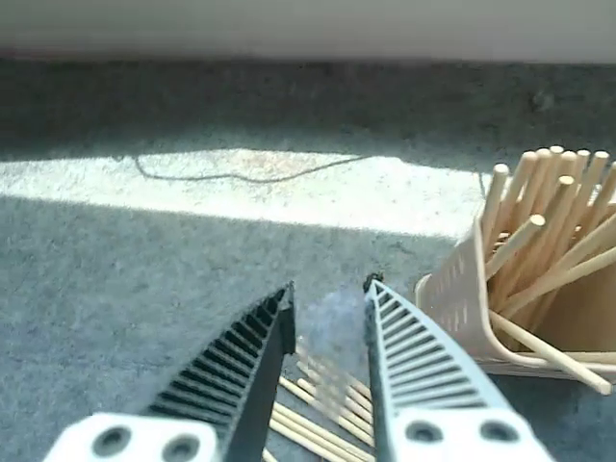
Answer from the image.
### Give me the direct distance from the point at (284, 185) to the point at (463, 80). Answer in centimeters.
About 20.2 cm.

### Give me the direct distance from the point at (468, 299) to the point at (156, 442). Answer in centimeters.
About 17.9 cm.

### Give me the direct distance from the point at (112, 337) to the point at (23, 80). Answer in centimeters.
About 28.9 cm.

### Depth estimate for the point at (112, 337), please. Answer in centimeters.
34.3 cm, roughly.

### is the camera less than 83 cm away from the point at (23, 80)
yes

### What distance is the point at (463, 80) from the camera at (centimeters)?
Around 41.8 cm.

